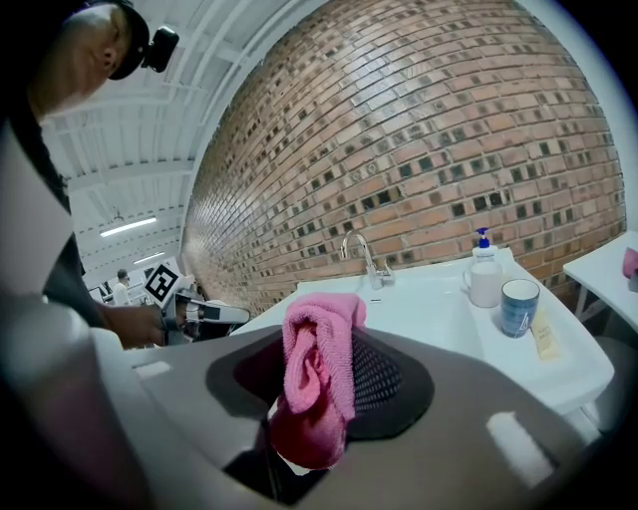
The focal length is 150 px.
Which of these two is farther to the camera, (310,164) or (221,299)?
(221,299)

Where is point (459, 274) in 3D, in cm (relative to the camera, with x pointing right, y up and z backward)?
(47.4, -7.5, -40.7)

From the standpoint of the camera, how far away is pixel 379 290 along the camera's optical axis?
568 mm

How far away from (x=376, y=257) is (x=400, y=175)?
337mm

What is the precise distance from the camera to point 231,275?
1.654 meters

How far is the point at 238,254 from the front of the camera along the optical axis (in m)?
1.359

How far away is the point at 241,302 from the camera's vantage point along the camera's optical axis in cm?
172.9

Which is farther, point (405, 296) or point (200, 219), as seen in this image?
point (200, 219)

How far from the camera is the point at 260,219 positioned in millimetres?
995

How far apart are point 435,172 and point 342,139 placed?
0.385 meters

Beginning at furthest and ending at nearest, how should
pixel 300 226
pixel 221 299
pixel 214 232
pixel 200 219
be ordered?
pixel 221 299, pixel 200 219, pixel 214 232, pixel 300 226

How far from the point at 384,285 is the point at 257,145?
1090 mm

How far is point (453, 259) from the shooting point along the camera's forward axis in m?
0.445

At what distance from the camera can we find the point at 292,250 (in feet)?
2.950

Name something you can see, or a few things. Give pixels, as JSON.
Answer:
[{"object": "bunched pink cloth", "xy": [316, 365]}]

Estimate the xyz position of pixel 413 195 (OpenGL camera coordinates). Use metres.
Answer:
(0.329, 0.202, -0.470)

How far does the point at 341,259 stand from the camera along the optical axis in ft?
2.376

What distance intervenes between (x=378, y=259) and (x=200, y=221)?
2.494 m
